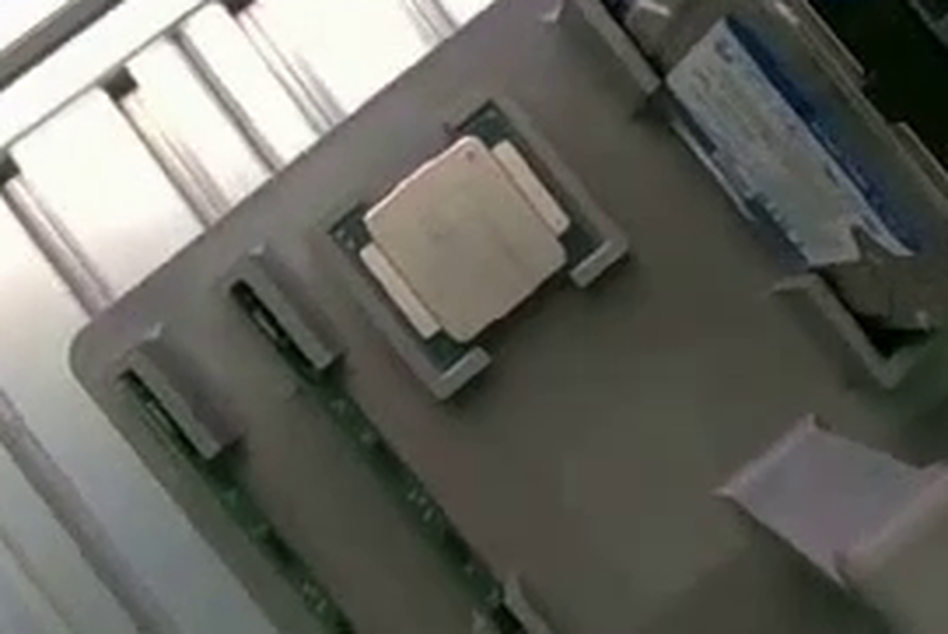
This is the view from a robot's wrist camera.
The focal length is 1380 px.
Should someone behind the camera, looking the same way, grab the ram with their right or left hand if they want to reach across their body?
right
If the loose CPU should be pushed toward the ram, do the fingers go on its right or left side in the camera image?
right
